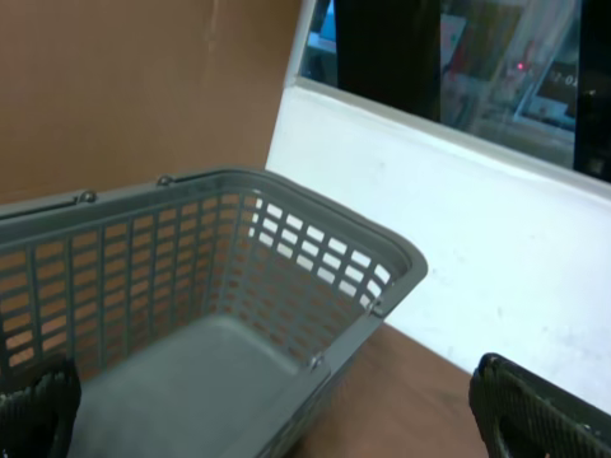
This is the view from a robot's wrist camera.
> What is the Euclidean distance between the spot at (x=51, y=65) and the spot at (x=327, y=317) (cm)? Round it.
roughly 45 cm
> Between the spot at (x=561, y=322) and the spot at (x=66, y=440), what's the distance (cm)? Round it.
roughly 74 cm
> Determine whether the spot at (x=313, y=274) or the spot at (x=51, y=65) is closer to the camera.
the spot at (x=51, y=65)
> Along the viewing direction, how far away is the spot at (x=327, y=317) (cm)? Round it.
roughly 56 cm
